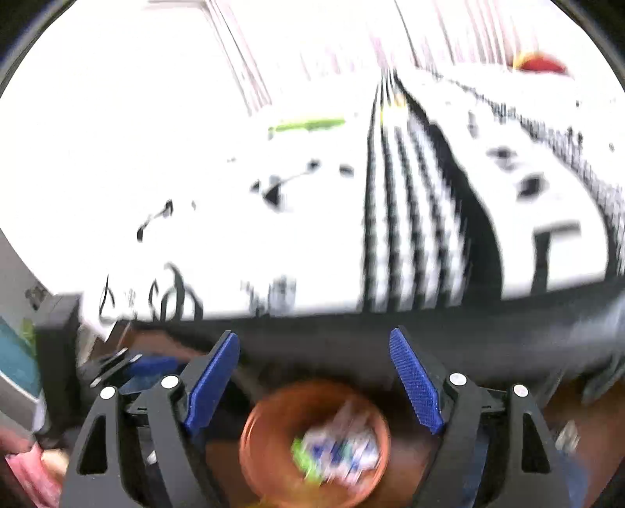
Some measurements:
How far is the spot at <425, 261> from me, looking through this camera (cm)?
15.0 cm or so.
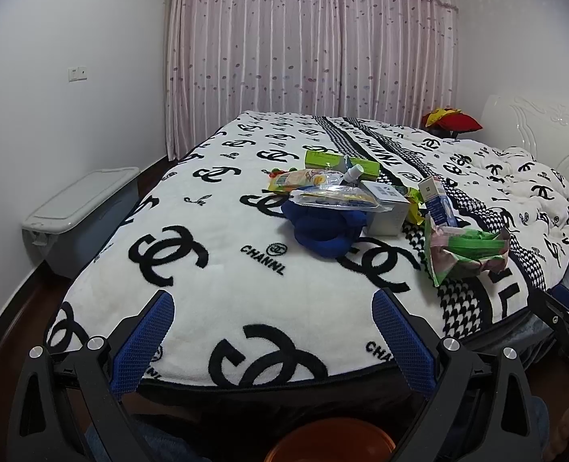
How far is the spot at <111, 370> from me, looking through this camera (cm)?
5.5 cm or so.
